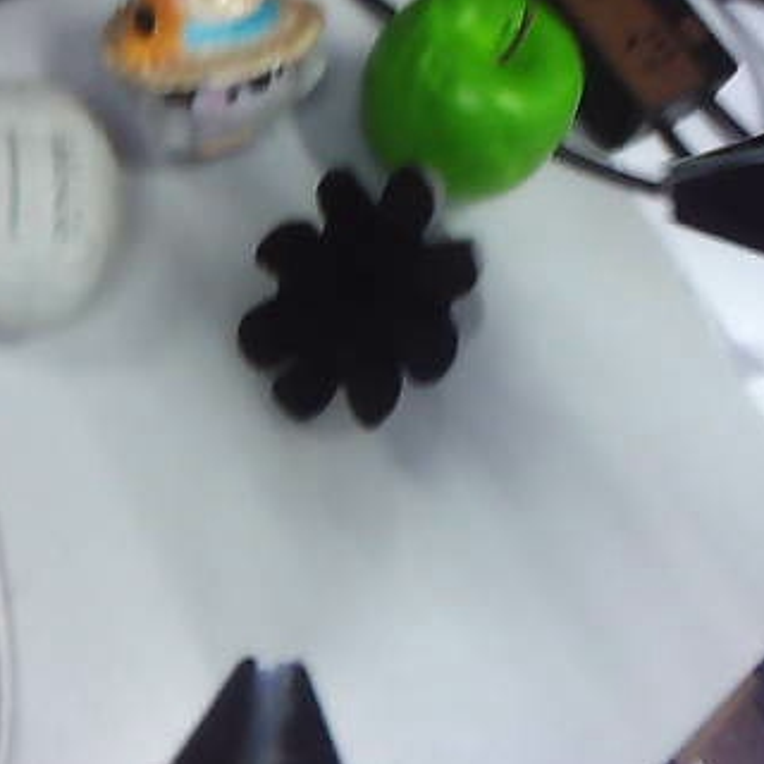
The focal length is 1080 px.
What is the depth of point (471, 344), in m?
0.403
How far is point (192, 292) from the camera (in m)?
0.361
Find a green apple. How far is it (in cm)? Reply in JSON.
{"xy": [476, 70], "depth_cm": 37.6}
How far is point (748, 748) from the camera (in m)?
0.381
